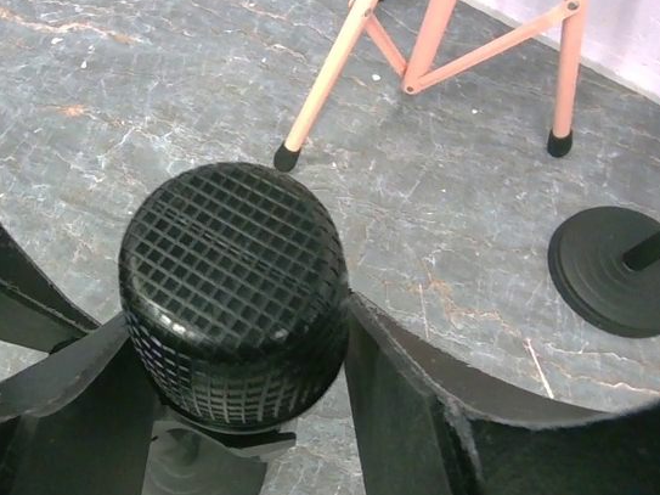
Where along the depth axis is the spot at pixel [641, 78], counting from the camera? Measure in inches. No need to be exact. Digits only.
22
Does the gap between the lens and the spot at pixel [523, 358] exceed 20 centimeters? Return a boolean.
True
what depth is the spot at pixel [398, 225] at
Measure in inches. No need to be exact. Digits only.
18
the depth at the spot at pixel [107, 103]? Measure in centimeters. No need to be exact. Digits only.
47
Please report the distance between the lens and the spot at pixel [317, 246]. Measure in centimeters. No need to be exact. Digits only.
10
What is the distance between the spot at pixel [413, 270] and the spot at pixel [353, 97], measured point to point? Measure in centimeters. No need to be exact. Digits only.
18
